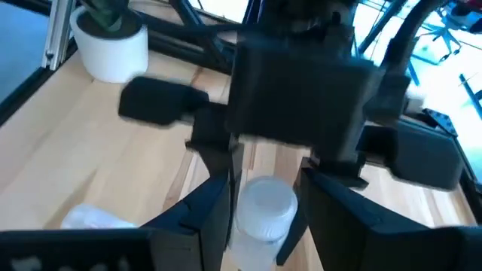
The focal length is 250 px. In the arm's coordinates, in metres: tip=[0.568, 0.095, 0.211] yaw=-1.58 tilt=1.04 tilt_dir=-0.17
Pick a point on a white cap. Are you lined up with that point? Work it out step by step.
White cap: at (242, 218)
Going straight down, the gripper lands at: (269, 177)
Gap right in the image ≈ -0.004 m
Gap up in the image ≈ -0.007 m
Image right, in the arm's axes = (cos(yaw), sin(yaw)) = (cos(-1.58), sin(-1.58)) = (-0.009, -1.000)
Image up, in the arm's axes = (-sin(yaw), cos(yaw)) = (1.000, -0.009)
Move = gap right * image right + gap up * image up = -0.004 * (-0.009, -1.000) + (-0.007) * (1.000, -0.009) = (-0.007, 0.004) m
Goal = tip + move = (0.568, 0.095) + (-0.007, 0.004) = (0.561, 0.099) m
Length of the move = sqrt((-0.007)^2 + 0.004^2) = 0.008 m
Lined up (within 0.02 m)? 0.008 < 0.02, so yes
